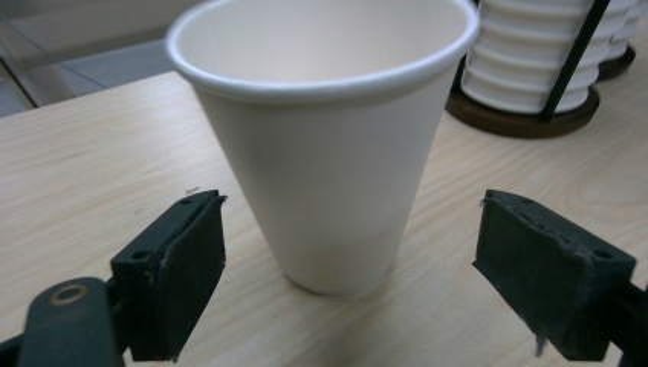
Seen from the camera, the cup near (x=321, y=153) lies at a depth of 8 cm.
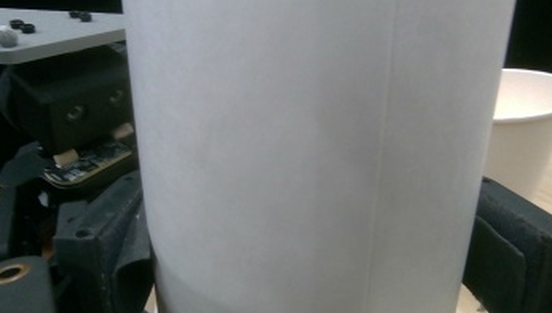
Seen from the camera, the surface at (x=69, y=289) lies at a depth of 6 cm.
